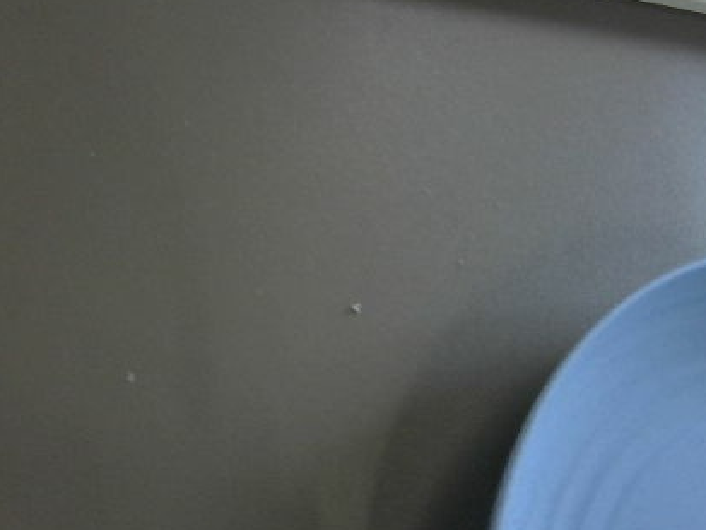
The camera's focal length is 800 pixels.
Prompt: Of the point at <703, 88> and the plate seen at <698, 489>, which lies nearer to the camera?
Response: plate seen at <698, 489>

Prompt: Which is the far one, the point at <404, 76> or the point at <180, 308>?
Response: point at <404, 76>

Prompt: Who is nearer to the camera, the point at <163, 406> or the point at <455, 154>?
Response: point at <163, 406>

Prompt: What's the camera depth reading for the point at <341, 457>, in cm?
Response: 20.6

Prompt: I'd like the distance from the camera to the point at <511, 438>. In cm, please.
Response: 22.3

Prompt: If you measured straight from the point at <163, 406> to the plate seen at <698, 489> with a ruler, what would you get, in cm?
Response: 15.6

